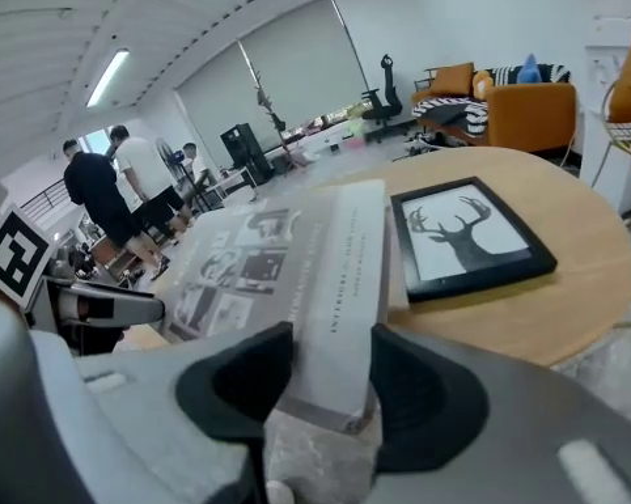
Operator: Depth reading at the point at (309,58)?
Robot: I'd estimate 7.1ft.
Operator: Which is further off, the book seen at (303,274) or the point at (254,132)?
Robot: Looks like the point at (254,132).
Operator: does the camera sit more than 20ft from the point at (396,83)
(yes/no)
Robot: No.
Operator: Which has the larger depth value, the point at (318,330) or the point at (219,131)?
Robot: The point at (219,131) is further.
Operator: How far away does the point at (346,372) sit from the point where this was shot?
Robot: Estimated at 0.3ft.
